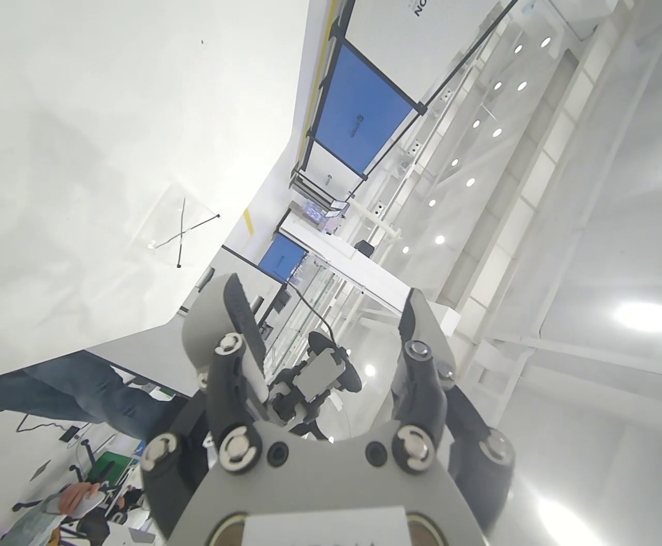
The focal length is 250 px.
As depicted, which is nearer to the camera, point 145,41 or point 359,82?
point 145,41

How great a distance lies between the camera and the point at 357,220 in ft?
15.607

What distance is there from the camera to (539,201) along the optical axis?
126.47 inches

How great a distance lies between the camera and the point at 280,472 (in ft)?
0.211

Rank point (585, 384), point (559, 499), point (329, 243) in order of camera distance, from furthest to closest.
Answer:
point (329, 243)
point (585, 384)
point (559, 499)

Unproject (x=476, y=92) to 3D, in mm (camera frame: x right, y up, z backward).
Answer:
(2908, 3789, -4454)

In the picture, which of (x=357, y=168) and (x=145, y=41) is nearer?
(x=145, y=41)

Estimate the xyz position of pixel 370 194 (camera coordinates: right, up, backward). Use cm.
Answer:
(87.8, 183.1, -466.8)

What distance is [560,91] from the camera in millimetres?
3362

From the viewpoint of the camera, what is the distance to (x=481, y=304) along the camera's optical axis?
3.199 metres

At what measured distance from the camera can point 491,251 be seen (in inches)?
124.46

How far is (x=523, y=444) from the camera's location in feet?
6.639

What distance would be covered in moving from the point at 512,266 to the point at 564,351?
4.790 feet

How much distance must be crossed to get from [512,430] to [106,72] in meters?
3.102

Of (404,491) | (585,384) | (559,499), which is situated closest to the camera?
(404,491)

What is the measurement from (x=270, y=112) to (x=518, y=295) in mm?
3534

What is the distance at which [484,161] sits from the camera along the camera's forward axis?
3801 millimetres

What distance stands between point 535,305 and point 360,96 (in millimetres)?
2896

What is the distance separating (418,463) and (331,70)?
2.722m

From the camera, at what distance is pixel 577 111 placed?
3120mm

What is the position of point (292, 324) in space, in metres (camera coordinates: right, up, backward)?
(-0.638, -0.722, -4.823)

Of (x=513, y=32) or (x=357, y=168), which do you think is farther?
(x=513, y=32)

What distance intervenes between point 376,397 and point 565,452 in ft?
6.972
